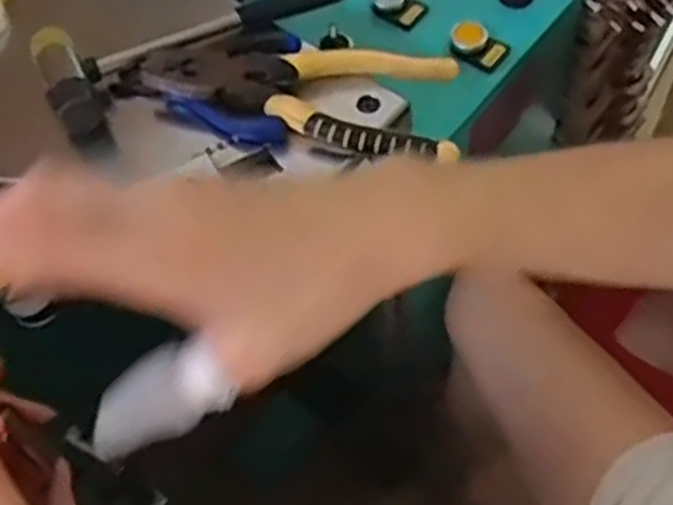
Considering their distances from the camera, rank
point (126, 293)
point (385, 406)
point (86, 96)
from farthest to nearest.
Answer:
1. point (385, 406)
2. point (86, 96)
3. point (126, 293)

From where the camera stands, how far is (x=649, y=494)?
61.4cm

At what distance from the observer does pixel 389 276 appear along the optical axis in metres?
0.295

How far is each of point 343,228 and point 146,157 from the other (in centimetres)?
30.5

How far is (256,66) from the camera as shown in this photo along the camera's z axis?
0.535m

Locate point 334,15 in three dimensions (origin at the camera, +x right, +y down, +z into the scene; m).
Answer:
(-0.002, -0.196, 0.690)

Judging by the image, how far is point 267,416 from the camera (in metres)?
0.976

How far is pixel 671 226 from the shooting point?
343mm

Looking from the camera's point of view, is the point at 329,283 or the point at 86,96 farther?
the point at 86,96

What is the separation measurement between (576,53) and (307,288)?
1.859 ft

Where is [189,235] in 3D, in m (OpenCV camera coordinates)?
(-0.050, -0.006, 0.283)

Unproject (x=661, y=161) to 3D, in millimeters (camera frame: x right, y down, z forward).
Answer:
(142, -40, 362)

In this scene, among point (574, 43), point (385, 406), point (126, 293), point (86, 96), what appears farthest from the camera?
point (385, 406)

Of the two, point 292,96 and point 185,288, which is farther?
point 292,96

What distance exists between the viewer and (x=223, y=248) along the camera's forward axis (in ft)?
0.937

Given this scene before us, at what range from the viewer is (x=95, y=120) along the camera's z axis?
0.533m

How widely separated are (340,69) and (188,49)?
0.317ft

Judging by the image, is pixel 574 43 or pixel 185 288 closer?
pixel 185 288

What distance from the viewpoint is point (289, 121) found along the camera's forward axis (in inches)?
20.29

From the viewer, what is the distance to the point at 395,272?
0.296m

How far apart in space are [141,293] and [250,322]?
0.125ft

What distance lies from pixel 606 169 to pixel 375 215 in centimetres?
11.7

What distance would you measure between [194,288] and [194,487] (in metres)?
0.720
